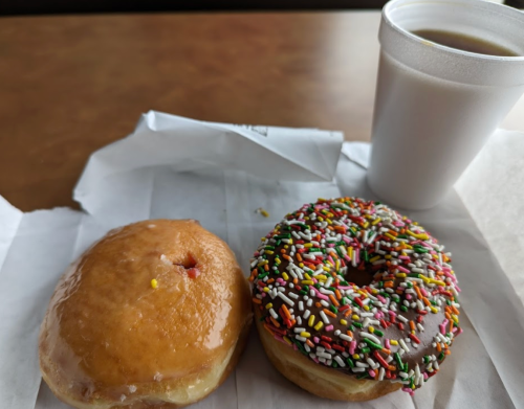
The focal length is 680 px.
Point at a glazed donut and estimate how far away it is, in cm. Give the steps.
Pixel: (354, 300)
Edges: (262, 240), (444, 357)
Size in the image = sqrt((444 - 262)^2 + (357 - 240)^2) = 216 px
Real size ≈ 9.2 cm
Distance = focal length * real size / size in the image = 680 * 9.2 / 216 = 29.0 cm
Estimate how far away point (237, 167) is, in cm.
38.2
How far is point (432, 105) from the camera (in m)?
0.322
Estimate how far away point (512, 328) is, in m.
0.319
